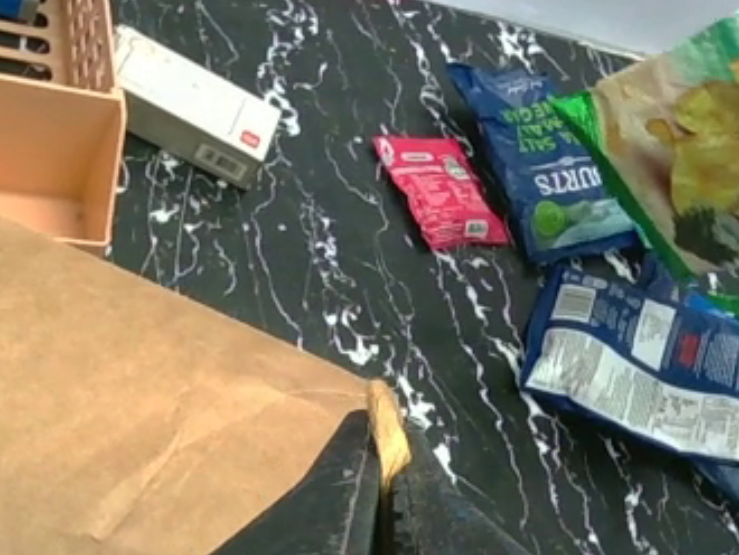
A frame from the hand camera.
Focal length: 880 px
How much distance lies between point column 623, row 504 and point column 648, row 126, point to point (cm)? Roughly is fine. Around 26 centimeters
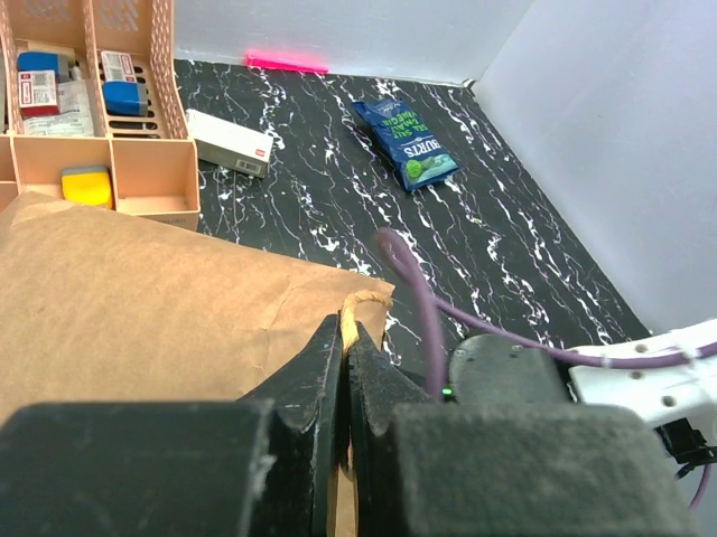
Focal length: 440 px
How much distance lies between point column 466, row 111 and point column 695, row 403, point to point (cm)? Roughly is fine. Around 82 centimeters
